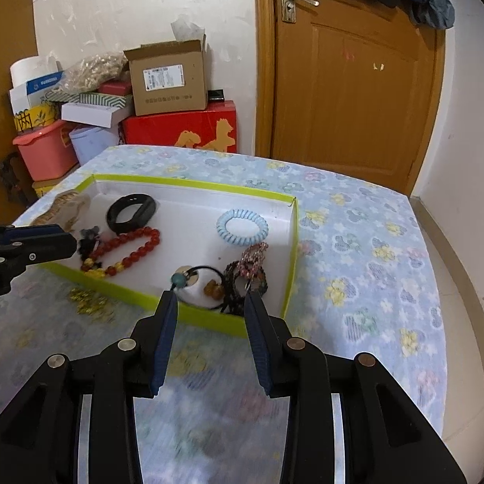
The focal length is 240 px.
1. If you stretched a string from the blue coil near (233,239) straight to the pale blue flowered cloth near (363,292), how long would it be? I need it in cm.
14.1
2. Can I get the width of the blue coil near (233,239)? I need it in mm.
55
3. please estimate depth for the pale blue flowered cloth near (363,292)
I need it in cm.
18.8
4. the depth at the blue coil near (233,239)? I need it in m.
0.241
